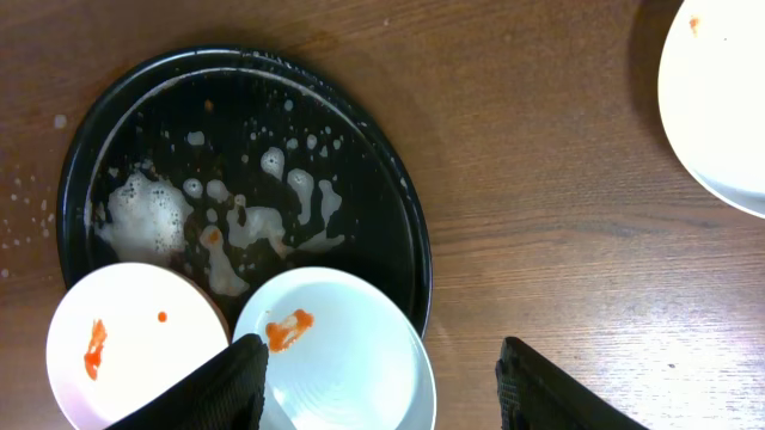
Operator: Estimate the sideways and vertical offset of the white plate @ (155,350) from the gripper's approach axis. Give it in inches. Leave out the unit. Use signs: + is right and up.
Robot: -8.8, -8.3
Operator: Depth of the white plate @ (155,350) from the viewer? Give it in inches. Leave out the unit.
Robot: 15.0
